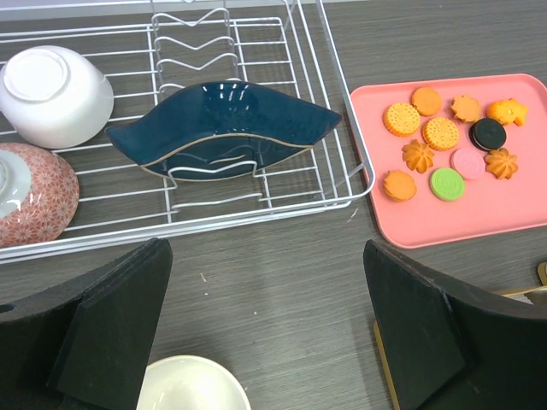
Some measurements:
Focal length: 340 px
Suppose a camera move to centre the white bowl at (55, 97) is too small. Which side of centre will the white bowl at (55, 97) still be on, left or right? left
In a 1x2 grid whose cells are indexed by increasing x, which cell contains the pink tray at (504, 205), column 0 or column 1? column 1
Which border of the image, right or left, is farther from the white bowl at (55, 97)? right
